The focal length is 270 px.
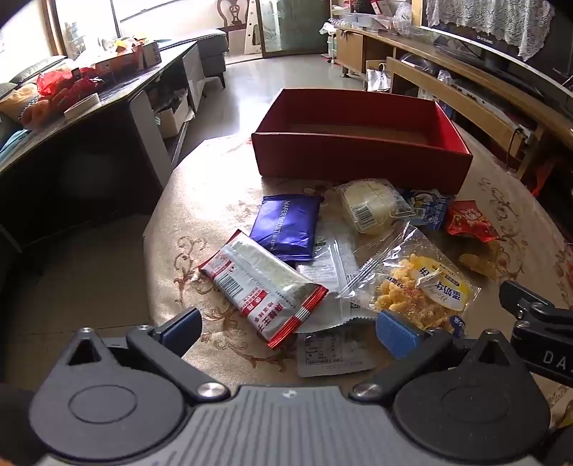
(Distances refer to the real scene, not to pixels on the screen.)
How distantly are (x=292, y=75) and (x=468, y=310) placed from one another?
6.252ft

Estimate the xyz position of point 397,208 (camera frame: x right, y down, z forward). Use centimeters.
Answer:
(10.6, -4.1, 24.6)

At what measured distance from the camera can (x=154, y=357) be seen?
7.2 cm

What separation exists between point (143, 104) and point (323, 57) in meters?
2.242

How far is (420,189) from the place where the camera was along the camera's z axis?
0.319 m

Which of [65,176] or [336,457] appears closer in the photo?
[336,457]

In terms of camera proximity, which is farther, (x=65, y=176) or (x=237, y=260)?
(x=65, y=176)

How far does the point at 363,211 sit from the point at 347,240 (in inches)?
1.28

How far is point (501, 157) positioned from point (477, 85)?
247 mm

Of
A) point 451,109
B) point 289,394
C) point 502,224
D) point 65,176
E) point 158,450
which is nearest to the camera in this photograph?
point 158,450

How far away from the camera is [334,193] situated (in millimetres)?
326

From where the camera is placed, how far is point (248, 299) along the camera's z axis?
0.712 ft

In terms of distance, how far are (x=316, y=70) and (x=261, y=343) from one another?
2054 mm

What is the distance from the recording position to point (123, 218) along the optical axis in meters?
0.597

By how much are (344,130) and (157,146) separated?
16.18 inches

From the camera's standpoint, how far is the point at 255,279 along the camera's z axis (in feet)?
0.748

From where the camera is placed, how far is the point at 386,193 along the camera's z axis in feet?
0.852

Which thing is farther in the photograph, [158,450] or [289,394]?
[289,394]

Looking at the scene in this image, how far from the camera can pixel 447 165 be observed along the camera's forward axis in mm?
280

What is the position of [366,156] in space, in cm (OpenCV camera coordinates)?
(9.3, -11.3, 30.2)

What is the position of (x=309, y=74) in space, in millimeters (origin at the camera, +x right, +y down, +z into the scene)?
(140, -1247, 1609)

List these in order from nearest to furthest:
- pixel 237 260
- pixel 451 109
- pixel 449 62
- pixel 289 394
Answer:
pixel 289 394 < pixel 237 260 < pixel 449 62 < pixel 451 109

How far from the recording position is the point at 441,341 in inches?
3.07
